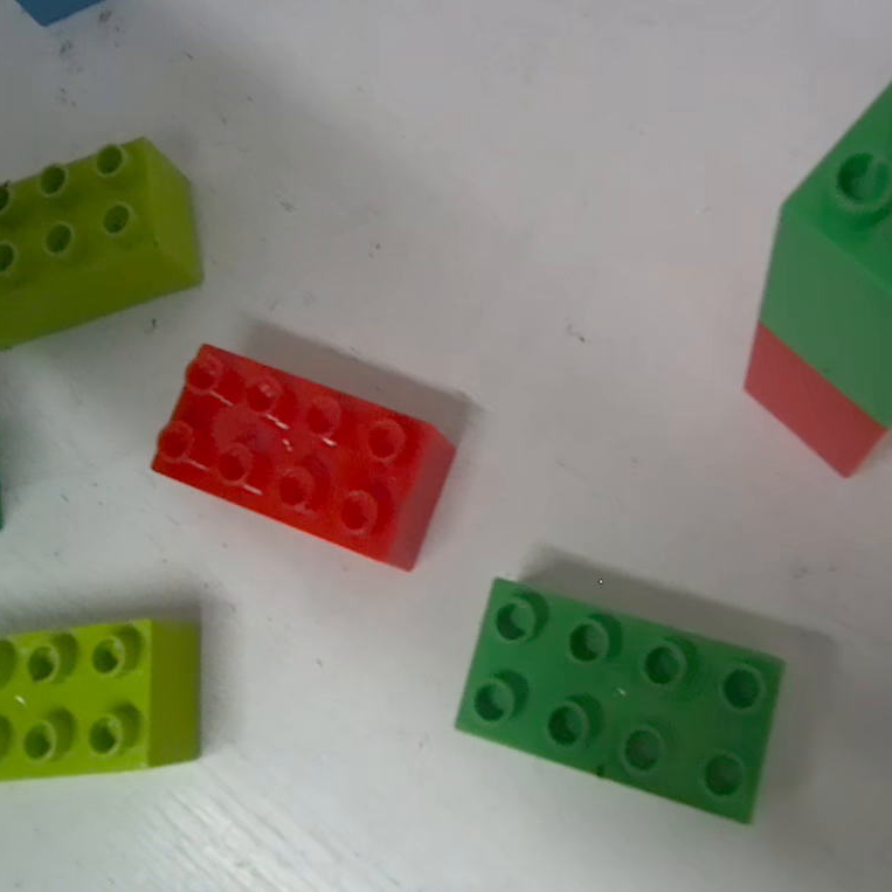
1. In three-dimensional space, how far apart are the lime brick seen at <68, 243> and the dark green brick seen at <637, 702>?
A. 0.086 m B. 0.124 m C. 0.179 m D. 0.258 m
C.
